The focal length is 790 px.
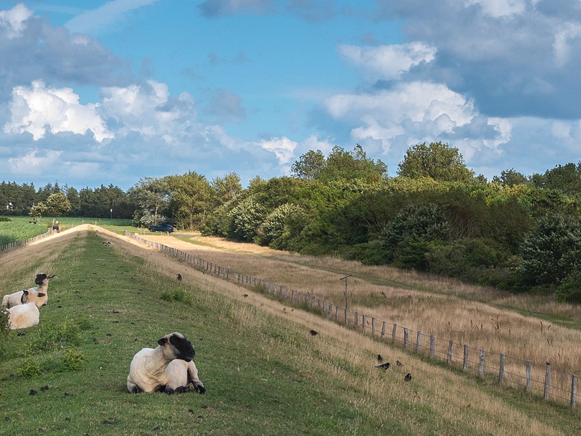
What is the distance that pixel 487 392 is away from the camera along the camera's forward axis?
2937 cm

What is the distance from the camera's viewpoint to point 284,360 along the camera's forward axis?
80.8 feet

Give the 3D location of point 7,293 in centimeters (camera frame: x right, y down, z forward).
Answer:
(-1284, 344, 3507)

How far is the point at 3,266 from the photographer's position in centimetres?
5572

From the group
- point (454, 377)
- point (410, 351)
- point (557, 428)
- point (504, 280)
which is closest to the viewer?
point (557, 428)

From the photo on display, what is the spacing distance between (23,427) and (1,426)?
2.04 ft

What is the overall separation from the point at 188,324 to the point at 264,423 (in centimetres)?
1256

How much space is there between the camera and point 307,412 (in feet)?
57.0

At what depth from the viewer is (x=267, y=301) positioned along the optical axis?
47.5 m

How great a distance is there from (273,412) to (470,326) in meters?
29.3

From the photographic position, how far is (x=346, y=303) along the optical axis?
1858 inches

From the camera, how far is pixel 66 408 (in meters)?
13.8

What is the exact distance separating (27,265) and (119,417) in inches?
1462

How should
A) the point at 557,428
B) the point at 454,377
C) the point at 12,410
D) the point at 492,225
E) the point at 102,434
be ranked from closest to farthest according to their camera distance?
the point at 102,434 < the point at 12,410 < the point at 557,428 < the point at 454,377 < the point at 492,225

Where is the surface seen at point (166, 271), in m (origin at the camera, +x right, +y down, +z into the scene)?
(-8.28, 3.62, 52.63)

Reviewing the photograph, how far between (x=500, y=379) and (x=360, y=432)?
1605 centimetres

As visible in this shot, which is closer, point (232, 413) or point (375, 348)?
point (232, 413)

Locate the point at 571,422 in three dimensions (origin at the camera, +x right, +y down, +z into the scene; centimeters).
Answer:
(871, 639, 2617)

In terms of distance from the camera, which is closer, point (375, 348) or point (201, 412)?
point (201, 412)

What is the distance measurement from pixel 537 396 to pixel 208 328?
12.0m

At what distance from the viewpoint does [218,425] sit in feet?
43.4

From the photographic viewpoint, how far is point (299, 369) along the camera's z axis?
77.1 feet
